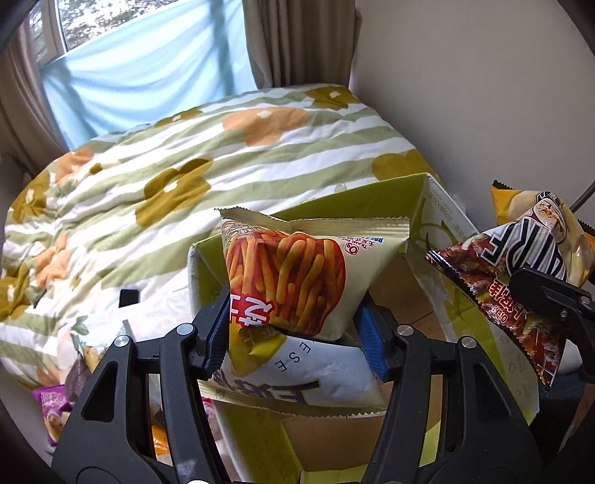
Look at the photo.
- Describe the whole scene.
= A black gripper holds a snack packet above an open green box in a bedroom. Behind it is a bed with a striped, flowered quilt, next to a window with a blue cloth and brown curtains. More snack packets can be seen at the left and right.
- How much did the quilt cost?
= The photo can't show its price.
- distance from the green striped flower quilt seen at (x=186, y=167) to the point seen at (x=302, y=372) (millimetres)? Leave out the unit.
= 754
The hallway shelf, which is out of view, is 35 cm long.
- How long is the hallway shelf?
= 35 cm
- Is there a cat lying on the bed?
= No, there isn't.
